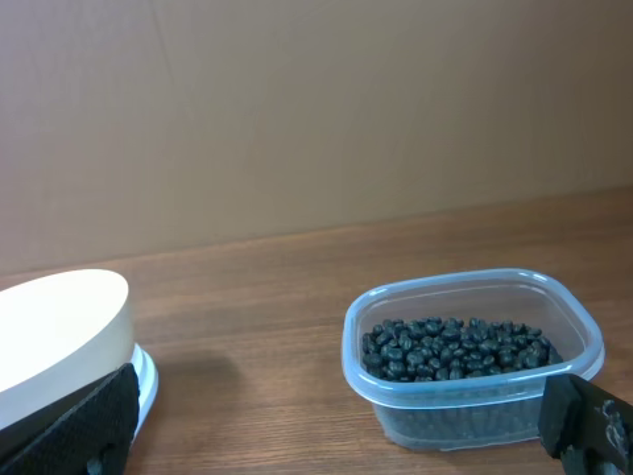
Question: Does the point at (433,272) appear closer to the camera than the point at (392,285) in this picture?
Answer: nope

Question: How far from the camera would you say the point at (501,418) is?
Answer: 24.7 cm

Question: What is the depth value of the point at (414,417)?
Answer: 26.0 cm

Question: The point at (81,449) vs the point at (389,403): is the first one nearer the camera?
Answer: yep

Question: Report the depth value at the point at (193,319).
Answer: 48.4 cm

